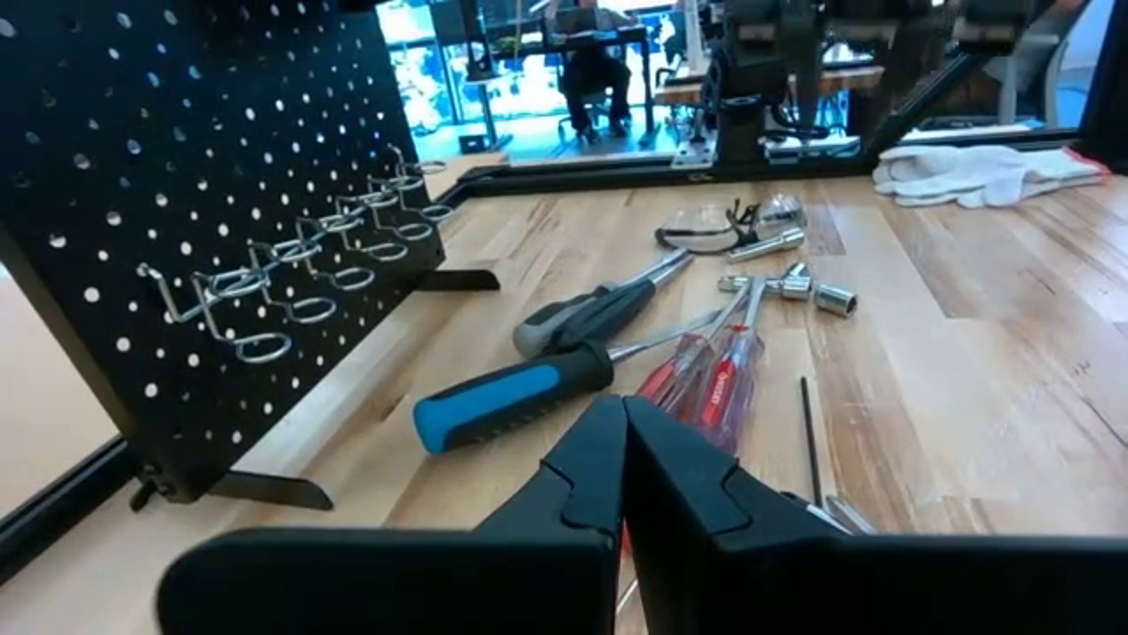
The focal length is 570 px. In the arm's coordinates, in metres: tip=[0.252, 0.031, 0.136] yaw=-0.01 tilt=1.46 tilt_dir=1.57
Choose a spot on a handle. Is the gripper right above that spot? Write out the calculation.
Handle: pixel (496, 403)
Spot straight below the gripper: below the picture
Offset right in the picture: about -0.070 m
Offset up in the picture: about 0.186 m
Picture right, in the arm's axes = (cos(yaw), sin(yaw)) = (cos(-0.01), sin(-0.01)) = (1.000, -0.010)
Picture up, in the arm's axes = (-sin(yaw), cos(yaw)) = (0.010, 1.000)
Move = offset right * picture right + offset up * picture up = -0.070 * (1.000, -0.010) + 0.186 * (0.010, 1.000) = (-0.068, 0.187) m
Goal = tip + move = (0.252, 0.031) + (-0.068, 0.187) = (0.184, 0.218) m
Distance to move = sqrt((-0.068)^2 + 0.187^2) = 0.199 m
Lined up (within 0.02 m)? 0.199 >= 0.02, so no
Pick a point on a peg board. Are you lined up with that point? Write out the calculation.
Peg board: pixel (205, 113)
Spot straight below the gripper: below the picture
Offset right in the picture: about -0.196 m
Offset up in the picture: about 0.227 m
Picture right, in the arm's axes = (cos(yaw), sin(yaw)) = (cos(-0.01), sin(-0.01)) = (1.000, -0.010)
Picture up, in the arm's axes = (-sin(yaw), cos(yaw)) = (0.010, 1.000)
Move = offset right * picture right + offset up * picture up = -0.196 * (1.000, -0.010) + 0.227 * (0.010, 1.000) = (-0.194, 0.229) m
Goal = tip + move = (0.252, 0.031) + (-0.194, 0.229) = (0.058, 0.260) m
Distance to move = sqrt((-0.194)^2 + 0.229^2) = 0.300 m
Lined up (within 0.02 m)? 0.300 >= 0.02, so no
